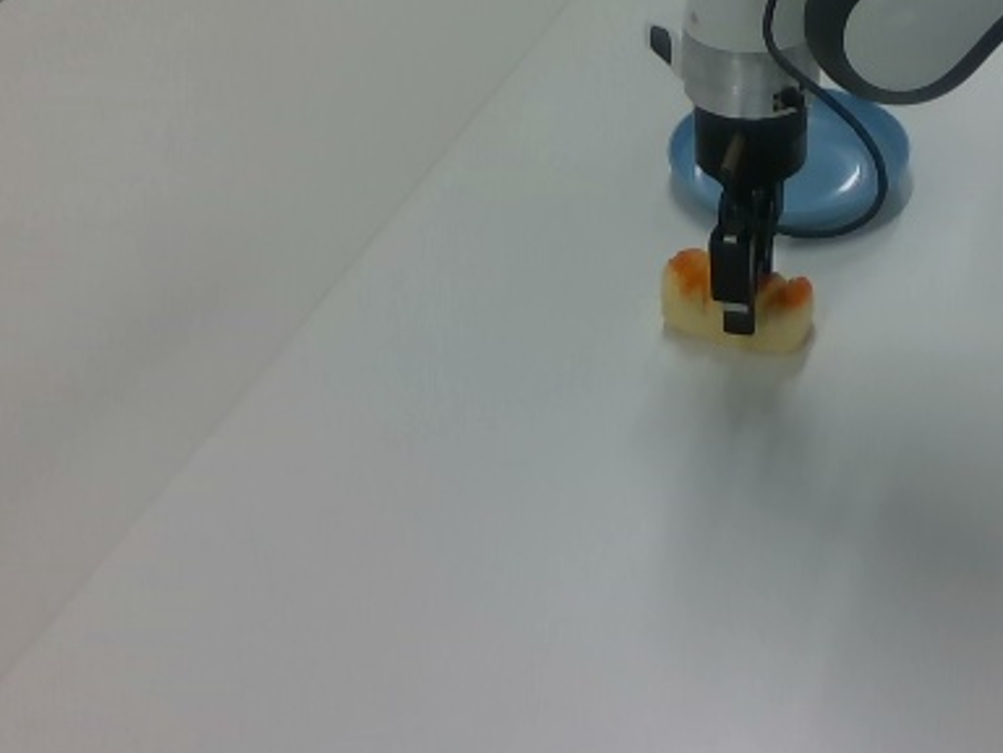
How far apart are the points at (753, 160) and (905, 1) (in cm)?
20.0
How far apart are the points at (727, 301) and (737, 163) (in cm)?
9.6
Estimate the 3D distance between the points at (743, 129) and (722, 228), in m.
0.07
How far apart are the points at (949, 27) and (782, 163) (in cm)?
19.8
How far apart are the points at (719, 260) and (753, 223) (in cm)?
3.5
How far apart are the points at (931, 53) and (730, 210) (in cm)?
22.3
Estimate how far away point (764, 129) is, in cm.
99.7
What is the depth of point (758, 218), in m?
1.04
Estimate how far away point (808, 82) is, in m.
0.98
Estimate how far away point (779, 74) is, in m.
0.97
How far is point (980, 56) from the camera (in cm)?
85.8
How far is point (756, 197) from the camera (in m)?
1.03
